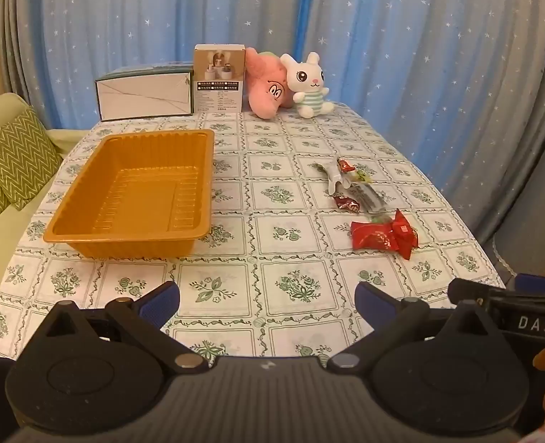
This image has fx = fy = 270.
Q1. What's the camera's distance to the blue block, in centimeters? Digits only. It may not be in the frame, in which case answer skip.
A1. skip

Q2. Give a pixel on the pink plush, and its distance along the optical axis in centimeters. It may not be in the frame, in which case answer skip.
A2. (265, 87), 66.1 centimeters

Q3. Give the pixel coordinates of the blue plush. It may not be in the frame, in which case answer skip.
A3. skip

Q4. Which object, the white box at (145, 95) or the spot at pixel (281, 279), has more distance to the camera? It may not be in the frame, in which case answer skip.
A4. white box at (145, 95)

Q5. In terms of distance from the camera, by what margin does the spot at pixel (408, 63) exceed the white rabbit plush at (310, 87), in centimeters? Digits only. It may not be in the frame, in which case answer skip.
A5. 13.2

